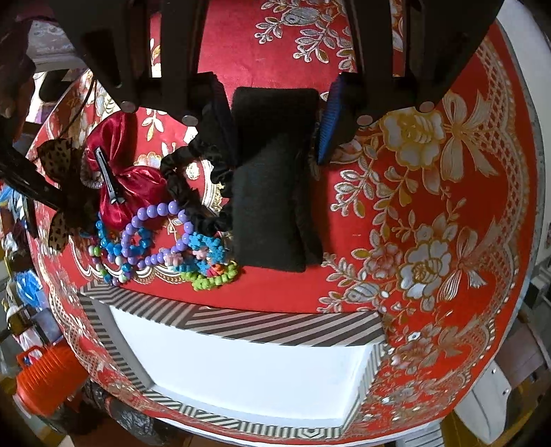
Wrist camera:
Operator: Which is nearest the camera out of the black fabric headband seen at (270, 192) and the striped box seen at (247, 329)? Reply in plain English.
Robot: The closer one is the black fabric headband.
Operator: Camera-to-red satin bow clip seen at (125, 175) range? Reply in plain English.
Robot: That's 13.8 cm.
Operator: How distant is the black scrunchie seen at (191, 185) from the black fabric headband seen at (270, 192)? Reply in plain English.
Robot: roughly 6.9 cm
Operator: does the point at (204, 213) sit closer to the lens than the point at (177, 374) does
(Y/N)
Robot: Y
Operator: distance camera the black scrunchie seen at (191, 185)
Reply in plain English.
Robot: Depth: 14.6 cm.
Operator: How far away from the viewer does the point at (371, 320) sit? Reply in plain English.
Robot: Roughly 13.7 cm from the viewpoint.
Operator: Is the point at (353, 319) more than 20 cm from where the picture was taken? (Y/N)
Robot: N
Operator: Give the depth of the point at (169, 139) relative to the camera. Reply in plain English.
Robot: Somewhere near 14.0 cm.
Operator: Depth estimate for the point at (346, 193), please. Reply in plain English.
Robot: Roughly 13.0 cm from the viewpoint.
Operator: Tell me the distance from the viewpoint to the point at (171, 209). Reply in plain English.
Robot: The camera is 14.2 cm from the point at (171, 209).
